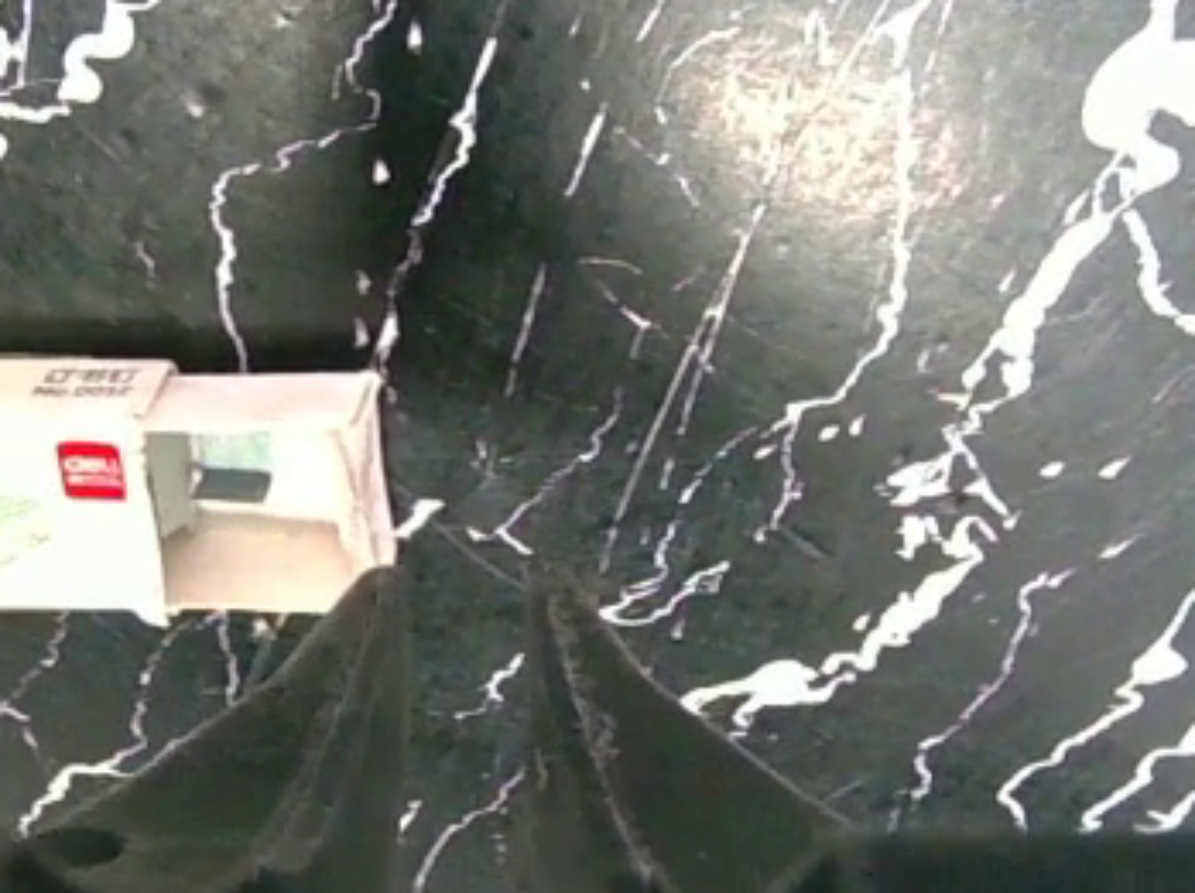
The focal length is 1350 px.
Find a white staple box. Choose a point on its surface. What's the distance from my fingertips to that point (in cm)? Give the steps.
Where the fingertips would meet: at (464, 606), depth ≈ 14.9 cm
White staple box: at (152, 490), depth ≈ 16.8 cm
Ahead = object depth - fingertip depth = 16.8 - 14.9 = 1.9 cm
Right of the fingertips ≈ -3.9 cm
Down from the fingertips ≈ -1.2 cm
Total distance = sqrt(ahead^2 + right^2 + down^2) = sqrt(1.9^2 + (-3.9)^2 + (-1.2)^2) = 4.5 cm
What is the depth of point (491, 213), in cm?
16.5
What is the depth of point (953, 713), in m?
0.209
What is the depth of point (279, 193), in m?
0.164
